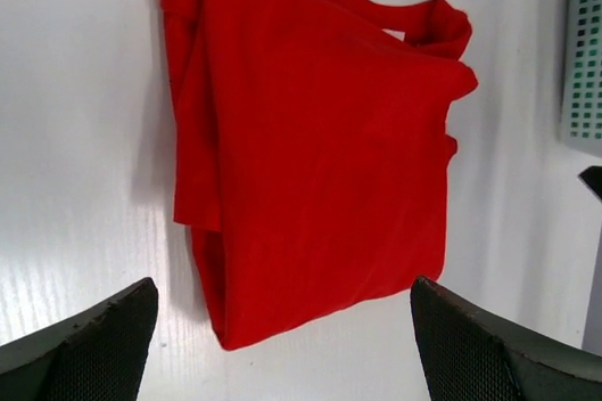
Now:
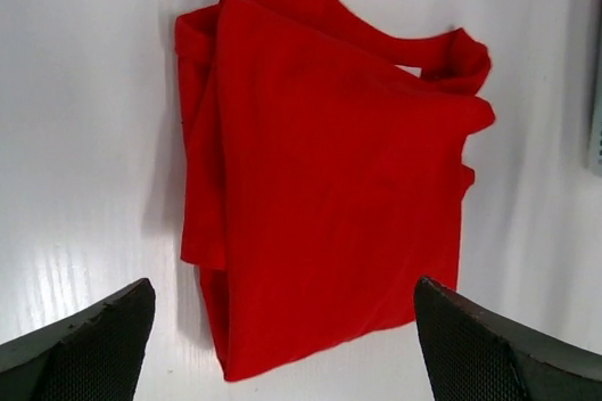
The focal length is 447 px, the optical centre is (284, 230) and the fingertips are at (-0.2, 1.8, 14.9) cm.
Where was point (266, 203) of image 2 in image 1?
[259, 162]
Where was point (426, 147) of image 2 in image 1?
[413, 110]
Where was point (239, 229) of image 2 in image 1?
[233, 188]
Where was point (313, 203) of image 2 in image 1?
[306, 164]
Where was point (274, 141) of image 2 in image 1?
[266, 100]
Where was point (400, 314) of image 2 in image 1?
[390, 283]
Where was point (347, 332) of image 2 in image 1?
[341, 299]
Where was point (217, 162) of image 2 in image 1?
[209, 120]
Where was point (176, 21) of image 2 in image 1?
out of view
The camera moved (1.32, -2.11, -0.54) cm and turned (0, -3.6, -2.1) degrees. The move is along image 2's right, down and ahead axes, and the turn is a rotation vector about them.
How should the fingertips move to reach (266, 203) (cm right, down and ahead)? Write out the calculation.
Match in image 1: (259, 162)
Lens distortion: small
Corrected for the turn = (259, 162) rotated by (0, 3.6, 2.1) degrees = (290, 162)
Shift in y = 162 - 203 = -41 px
Pixels from centre = 162 - 230 = -68 px
Depth = (focal length × move down - pixels from centre × move ahead) / shift = (447 × (-2.11) - (-68) × (-0.54)) / (-41) = (-943.17 - 36.72) / (-41) = -979.89 / (-41) = 23.9 cm
Right of the camera = (x - centre x) × depth / focal length = (266 - 284) × 23.9 / 447 = -1.0 cm
Down from the camera = (y - centre y) × depth / focal length = (203 - 230) × 23.9 / 447 = -1.4 cm
From the fingertips = (right, down, depth) - fingertips = (-1.0, -1.4, 23.9) - (-0.2, 1.8, 14.9) = (-0.8, -3.2, 9.0) cm
Between the fingers? no
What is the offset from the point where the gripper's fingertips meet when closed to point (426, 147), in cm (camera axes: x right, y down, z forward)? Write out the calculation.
Match in image 1: (413, 110)
Lens distortion: small
Corrected for the turn = (413, 110) rotated by (0, 3.6, 2.1) degrees = (448, 113)
Shift in y = 113 - 147 = -34 px
Pixels from centre = 113 - 230 = -117 px
Depth = (focal length × move down - pixels from centre × move ahead) / shift = (447 × (-2.11) - (-117) × (-0.54)) / (-34) = (-943.17 - 63.18) / (-34) = -1006.35 / (-34) = 29.6 cm
Right of the camera = (x - centre x) × depth / focal length = (426 - 284) × 29.6 / 447 = 9.4 cm
Down from the camera = (y - centre y) × depth / focal length = (147 - 230) × 29.6 / 447 = -5.5 cm
From the fingertips = (right, down, depth) - fingertips = (9.4, -5.5, 29.6) - (-0.2, 1.8, 14.9) = (9.6, -7.3, 14.7) cm
Between the fingers? no
